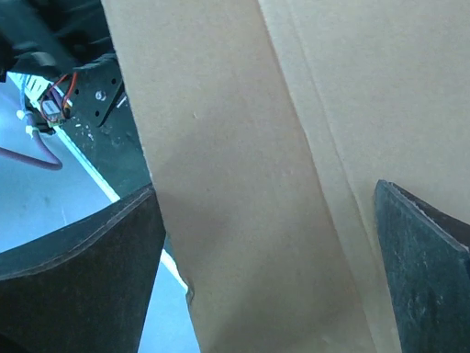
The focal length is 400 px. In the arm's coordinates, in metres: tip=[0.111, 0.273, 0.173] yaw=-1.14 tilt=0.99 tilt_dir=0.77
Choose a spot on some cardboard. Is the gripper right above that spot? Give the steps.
Cardboard: pixel (432, 59)
Going straight down, the gripper lands at: (254, 192)
Error right in the image ≈ 0.059 m
Error up in the image ≈ 0.054 m
Image right, in the arm's axes = (cos(yaw), sin(yaw)) = (cos(-1.14), sin(-1.14)) = (0.418, -0.909)
Image up, in the arm's axes = (-sin(yaw), cos(yaw)) = (0.909, 0.418)
Move = error right · image right + error up · image up = 0.059 · (0.418, -0.909) + 0.054 · (0.909, 0.418) = (0.074, -0.031) m
Goal = tip + move = (0.111, 0.273) + (0.074, -0.031) = (0.185, 0.242) m
Length of the move = √(0.074² + (-0.031)²) = 0.080 m
Lined up (within 0.02 m)? 0.080 ≥ 0.02, so no
